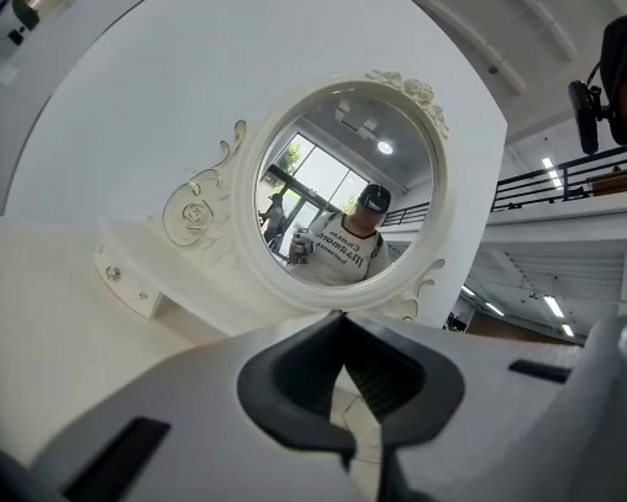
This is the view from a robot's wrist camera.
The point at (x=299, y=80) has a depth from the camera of 34 centimeters.
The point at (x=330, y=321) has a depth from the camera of 10 centimeters.
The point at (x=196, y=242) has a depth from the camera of 37 centimeters.
